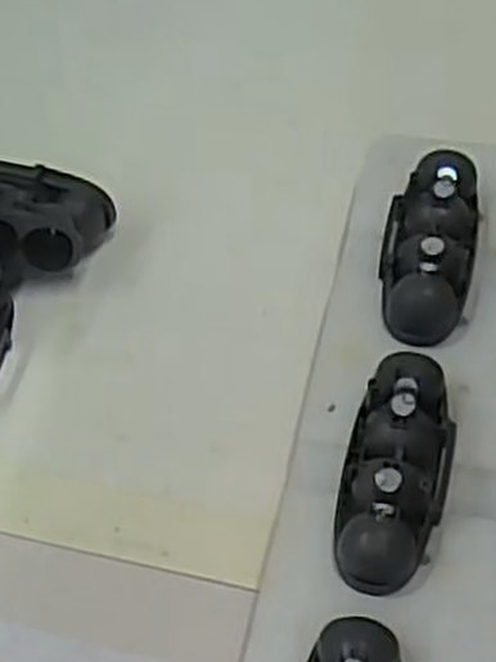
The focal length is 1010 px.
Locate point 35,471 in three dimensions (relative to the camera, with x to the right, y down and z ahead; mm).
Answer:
(-59, 39, 278)

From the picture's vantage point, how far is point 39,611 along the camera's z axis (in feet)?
0.822

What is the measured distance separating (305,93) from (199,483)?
0.516 ft

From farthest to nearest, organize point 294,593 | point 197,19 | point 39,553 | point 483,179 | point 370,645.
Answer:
point 197,19 > point 483,179 > point 39,553 > point 294,593 > point 370,645

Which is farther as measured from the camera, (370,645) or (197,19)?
(197,19)

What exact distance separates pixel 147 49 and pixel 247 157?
75 mm

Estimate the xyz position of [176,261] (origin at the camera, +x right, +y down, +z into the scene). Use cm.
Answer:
(-2.2, -2.1, 32.4)

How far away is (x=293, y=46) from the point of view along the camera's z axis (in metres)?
0.387

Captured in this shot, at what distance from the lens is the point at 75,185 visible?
0.318 meters

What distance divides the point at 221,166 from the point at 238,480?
0.124 m

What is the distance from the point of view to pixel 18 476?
27.8 centimetres

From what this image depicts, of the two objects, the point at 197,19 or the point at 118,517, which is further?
the point at 197,19

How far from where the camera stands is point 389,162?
314 millimetres

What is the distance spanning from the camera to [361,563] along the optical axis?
0.733 ft

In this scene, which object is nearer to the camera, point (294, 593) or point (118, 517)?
point (294, 593)

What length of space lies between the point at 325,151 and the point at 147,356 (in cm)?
10.1

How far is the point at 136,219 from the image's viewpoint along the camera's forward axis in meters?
0.336

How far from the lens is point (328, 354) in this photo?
271mm

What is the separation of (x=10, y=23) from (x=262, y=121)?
0.357ft

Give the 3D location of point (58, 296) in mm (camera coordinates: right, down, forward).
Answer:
(-58, -10, 317)

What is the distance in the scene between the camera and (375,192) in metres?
0.308

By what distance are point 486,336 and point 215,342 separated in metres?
0.080

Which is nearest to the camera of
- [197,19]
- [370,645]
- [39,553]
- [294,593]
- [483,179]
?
[370,645]
